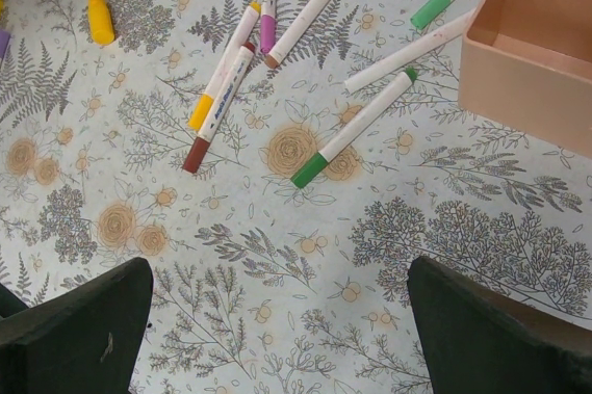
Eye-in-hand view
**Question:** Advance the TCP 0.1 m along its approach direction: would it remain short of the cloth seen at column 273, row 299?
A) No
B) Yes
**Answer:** A) No

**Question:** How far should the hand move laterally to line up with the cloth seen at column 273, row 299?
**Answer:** 0.006 m left

